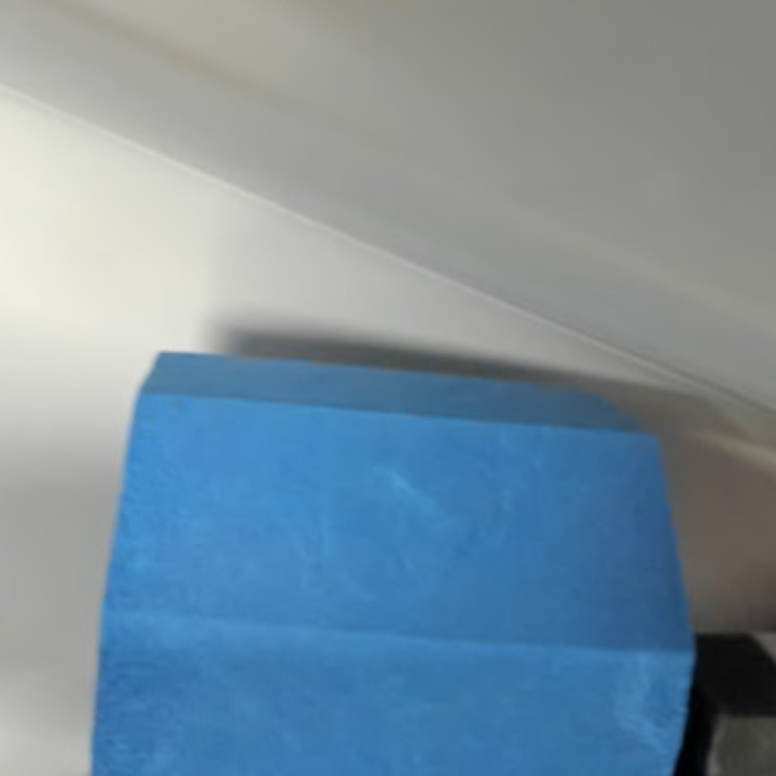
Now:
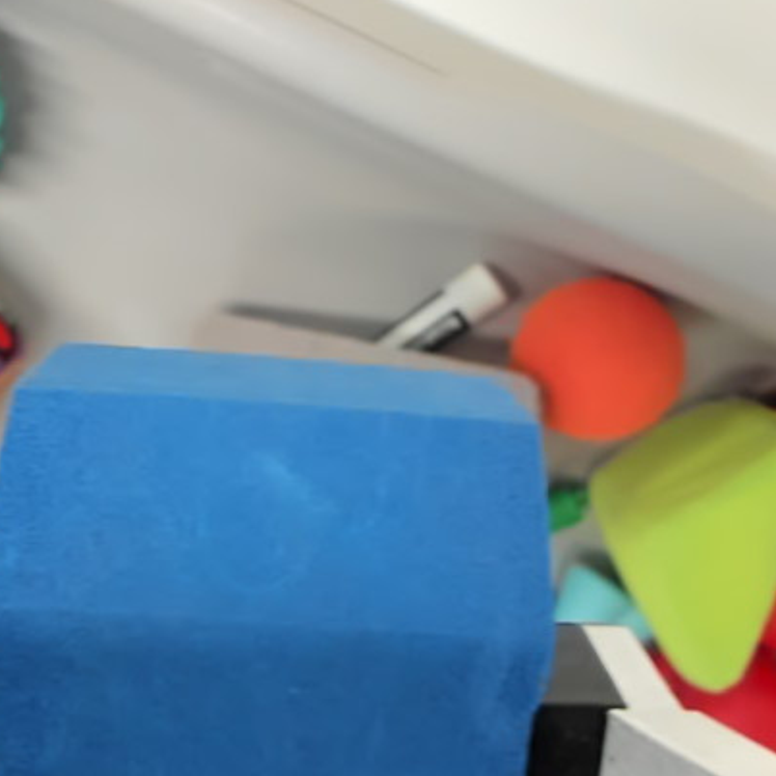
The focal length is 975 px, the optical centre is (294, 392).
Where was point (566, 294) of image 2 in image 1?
out of view
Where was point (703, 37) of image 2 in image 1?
out of view
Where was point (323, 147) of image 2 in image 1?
[429, 268]
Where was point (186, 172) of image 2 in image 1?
[25, 343]
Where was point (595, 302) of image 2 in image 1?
out of view
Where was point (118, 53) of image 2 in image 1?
out of view
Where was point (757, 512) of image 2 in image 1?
out of view
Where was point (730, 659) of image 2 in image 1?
out of view
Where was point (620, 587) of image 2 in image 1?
out of view
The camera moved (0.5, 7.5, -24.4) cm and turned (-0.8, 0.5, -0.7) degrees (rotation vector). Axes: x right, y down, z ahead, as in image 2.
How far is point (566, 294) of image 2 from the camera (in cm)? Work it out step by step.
Same point in image 1: out of view, so can't triangulate
Depth ≈ 34.9 cm
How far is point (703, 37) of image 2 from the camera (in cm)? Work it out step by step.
Same point in image 1: out of view, so can't triangulate
Depth ≈ 36.1 cm
